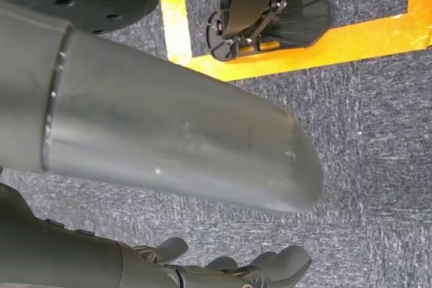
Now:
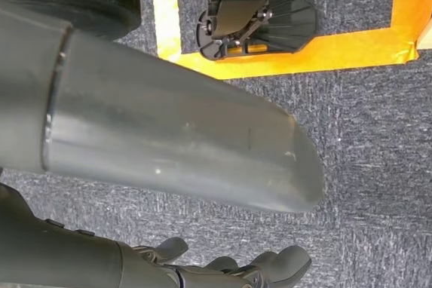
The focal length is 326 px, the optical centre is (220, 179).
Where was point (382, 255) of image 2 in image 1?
[413, 251]
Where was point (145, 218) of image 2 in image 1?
[162, 226]
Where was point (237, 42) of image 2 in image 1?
[249, 40]
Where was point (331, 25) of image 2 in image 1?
[344, 16]
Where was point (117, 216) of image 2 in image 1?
[135, 225]
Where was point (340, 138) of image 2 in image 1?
[361, 131]
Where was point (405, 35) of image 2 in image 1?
[424, 19]
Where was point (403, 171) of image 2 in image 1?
[431, 161]
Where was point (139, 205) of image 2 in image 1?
[156, 213]
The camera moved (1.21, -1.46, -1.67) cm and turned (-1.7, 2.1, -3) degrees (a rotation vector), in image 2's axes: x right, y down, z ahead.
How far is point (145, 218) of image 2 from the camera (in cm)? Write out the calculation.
Same point in image 1: (162, 226)
Lens distortion: small
Without the rotation = (162, 226) rotated by (1.7, -2.1, 3) degrees = (148, 213)
Disparity in y = 213 - 218 = -5 px, too small to triangulate
Depth by eye ~ 86.3 cm
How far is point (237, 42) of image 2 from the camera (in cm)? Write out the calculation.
Same point in image 1: (249, 40)
Lens distortion: small
Without the rotation = (249, 40) rotated by (1.7, -2.1, 3) degrees = (245, 30)
Disparity in y = 30 - 42 = -12 px
Pixels from centre = 30 - 179 = -149 px
Depth = (focal length * move down - pixels from centre * move ahead) / disparity = (326 * (-1.46) - (-149) * (-1.67)) / (-12) = (-475.96 - 248.83) / (-12) = -724.79 / (-12) = 60.4 cm
